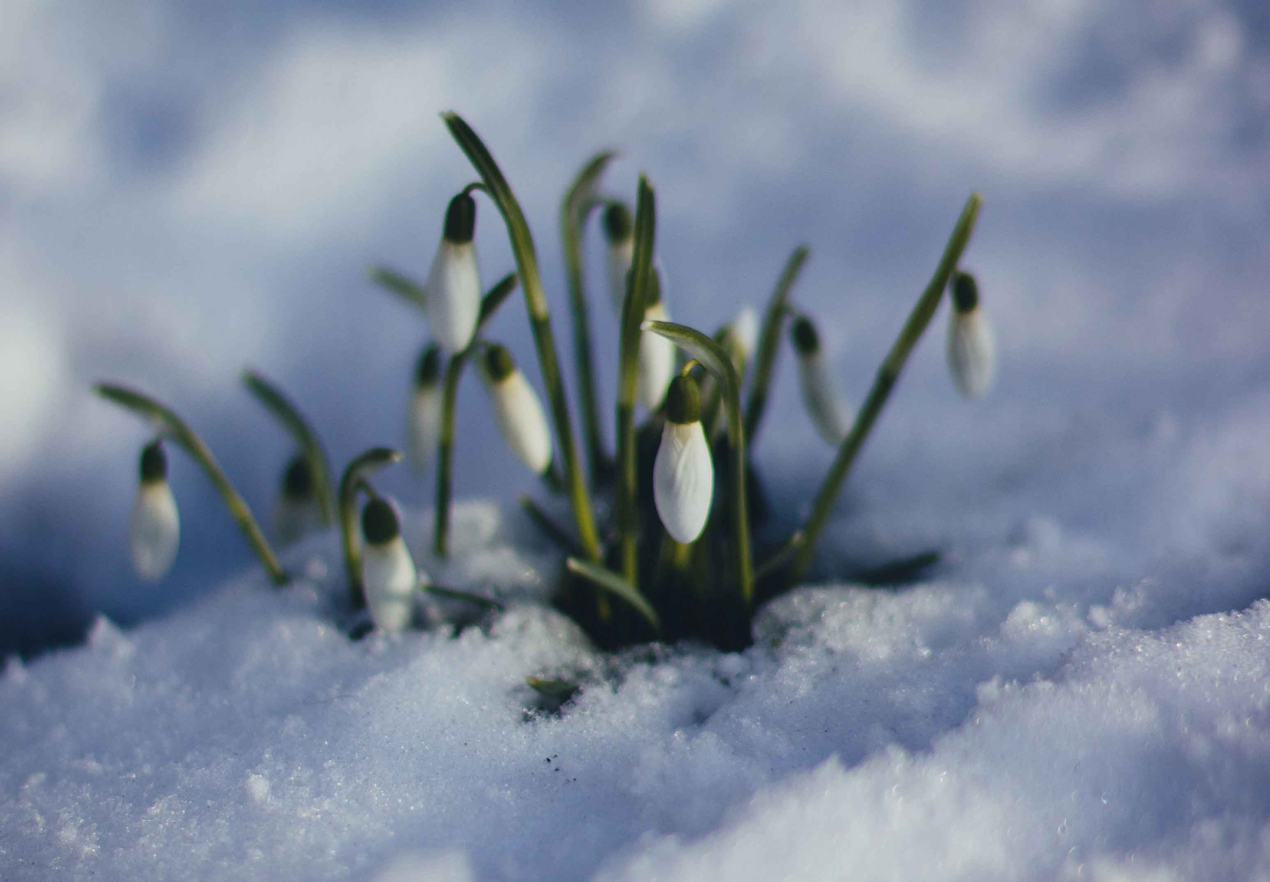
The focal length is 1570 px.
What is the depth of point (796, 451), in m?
0.33
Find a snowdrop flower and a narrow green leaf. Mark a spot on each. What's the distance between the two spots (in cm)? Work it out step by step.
Snowdrop flower: pixel (683, 464), depth ≈ 21.9 cm
Narrow green leaf: pixel (536, 322), depth ≈ 23.7 cm
Difference in the image plane ≈ 3.0 cm
Depth difference = 23.7 - 21.9 = 1.8 cm
Total distance = √(difference in the image plane² + depth difference²) = √(3.0² + 1.8²) = 3.5 cm
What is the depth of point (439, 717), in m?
0.23
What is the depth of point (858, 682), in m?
0.23
